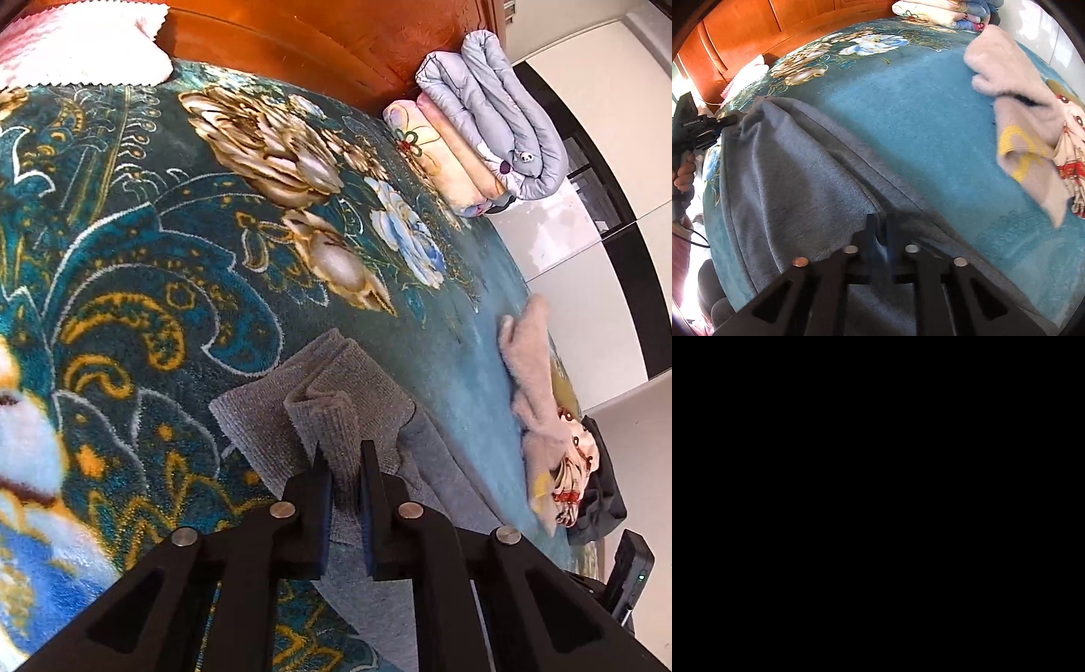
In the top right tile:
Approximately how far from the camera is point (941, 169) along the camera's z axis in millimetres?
144

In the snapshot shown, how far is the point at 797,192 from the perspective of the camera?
0.15 m

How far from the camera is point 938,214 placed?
120 mm

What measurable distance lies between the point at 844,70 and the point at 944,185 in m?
0.28

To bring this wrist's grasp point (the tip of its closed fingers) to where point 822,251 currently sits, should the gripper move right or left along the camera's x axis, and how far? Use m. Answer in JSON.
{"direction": "left", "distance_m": 0.049}

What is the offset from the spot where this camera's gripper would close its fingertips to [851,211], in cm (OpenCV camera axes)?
(-2.3, -0.8, 0.1)

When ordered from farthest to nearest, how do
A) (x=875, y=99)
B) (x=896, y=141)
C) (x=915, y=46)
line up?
(x=915, y=46) > (x=875, y=99) > (x=896, y=141)

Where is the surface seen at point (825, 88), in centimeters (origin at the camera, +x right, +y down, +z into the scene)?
(-8.9, -15.2, 22.8)

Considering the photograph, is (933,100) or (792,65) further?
(792,65)

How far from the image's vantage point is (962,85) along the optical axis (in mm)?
198

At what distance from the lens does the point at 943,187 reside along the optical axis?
0.447 feet

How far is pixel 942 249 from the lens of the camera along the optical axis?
0.11m

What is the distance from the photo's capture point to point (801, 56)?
34.3cm

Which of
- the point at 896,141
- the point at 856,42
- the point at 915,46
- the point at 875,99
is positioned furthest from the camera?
the point at 856,42

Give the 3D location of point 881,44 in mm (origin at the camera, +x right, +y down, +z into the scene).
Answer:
(10, -355, 309)

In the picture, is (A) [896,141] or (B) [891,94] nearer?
(A) [896,141]

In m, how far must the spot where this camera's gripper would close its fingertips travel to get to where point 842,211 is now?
0.03

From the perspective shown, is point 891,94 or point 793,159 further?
point 891,94

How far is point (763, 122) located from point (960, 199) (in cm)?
29.5

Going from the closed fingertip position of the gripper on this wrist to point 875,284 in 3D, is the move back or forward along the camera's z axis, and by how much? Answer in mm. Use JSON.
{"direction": "back", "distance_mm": 26}

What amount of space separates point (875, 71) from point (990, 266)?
316 mm

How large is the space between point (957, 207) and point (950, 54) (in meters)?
0.35

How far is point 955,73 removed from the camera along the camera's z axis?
21.4 cm

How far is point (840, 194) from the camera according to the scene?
13.7 centimetres

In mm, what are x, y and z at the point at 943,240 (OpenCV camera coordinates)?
(52, 49, 110)

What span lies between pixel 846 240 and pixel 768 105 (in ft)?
0.80

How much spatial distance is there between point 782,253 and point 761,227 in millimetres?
48
